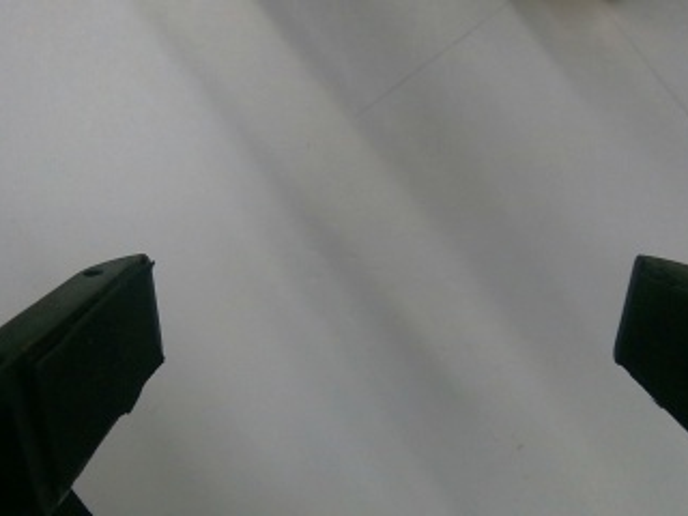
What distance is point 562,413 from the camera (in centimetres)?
22.5

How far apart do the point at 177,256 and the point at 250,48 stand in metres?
0.11

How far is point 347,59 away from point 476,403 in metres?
0.18

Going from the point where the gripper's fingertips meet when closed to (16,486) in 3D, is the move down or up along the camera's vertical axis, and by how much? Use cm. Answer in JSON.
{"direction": "down", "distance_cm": 2.1}

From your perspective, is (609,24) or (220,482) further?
(609,24)

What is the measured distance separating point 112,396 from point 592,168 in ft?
0.77

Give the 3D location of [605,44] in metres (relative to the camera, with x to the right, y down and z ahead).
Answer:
(0.133, -0.109, 0.236)

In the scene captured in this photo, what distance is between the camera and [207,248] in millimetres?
220

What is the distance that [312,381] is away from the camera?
0.22m

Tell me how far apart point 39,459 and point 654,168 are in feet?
0.89

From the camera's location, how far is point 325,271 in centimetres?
22.2

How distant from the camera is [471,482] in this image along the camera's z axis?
0.22m

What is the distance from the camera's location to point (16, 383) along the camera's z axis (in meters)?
0.05

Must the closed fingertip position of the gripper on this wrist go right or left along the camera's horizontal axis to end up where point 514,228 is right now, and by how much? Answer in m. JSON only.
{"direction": "right", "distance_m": 0.074}

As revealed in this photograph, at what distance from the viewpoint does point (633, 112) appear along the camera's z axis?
0.23 meters

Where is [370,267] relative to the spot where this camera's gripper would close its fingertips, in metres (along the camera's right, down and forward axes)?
(0.003, -0.002, 0.111)

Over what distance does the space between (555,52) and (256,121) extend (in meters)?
0.15

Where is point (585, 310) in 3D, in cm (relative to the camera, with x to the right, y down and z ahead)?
(11.9, 2.6, 22.8)

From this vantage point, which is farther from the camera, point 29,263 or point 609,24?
point 609,24

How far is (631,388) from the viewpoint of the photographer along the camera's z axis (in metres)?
0.23

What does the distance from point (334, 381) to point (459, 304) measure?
0.07 m

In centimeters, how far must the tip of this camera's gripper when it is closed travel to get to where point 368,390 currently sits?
12.2

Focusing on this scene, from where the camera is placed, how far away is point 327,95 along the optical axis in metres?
0.23

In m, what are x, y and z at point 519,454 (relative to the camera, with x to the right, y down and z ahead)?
(0.084, 0.094, 0.222)
